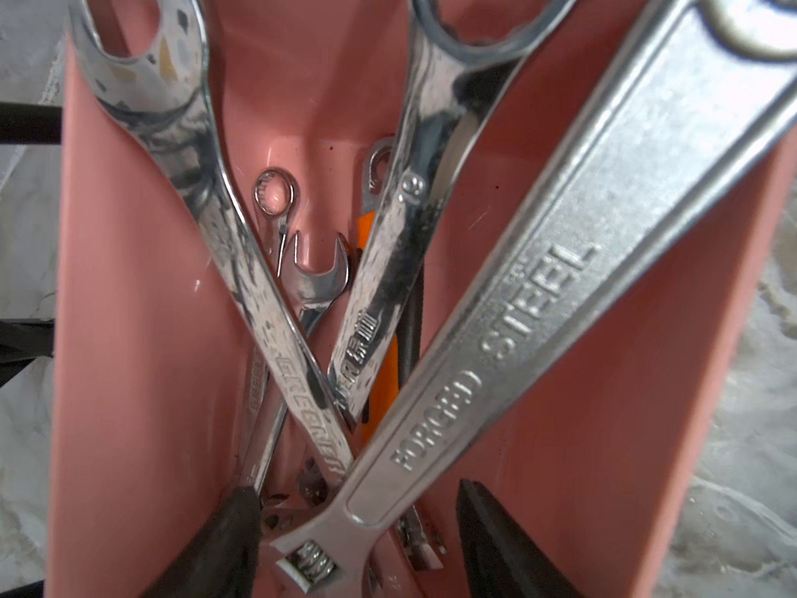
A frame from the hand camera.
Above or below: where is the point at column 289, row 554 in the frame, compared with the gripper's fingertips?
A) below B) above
A
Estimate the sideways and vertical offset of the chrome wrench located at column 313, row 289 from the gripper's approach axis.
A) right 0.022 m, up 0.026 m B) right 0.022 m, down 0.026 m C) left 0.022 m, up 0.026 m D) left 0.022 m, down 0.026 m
C
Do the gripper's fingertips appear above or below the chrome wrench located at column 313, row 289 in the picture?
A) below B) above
A
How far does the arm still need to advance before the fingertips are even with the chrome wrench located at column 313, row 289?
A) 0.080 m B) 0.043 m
A
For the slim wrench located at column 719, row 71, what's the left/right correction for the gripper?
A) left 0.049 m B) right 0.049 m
B
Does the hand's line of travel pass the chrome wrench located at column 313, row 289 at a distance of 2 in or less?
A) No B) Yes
B
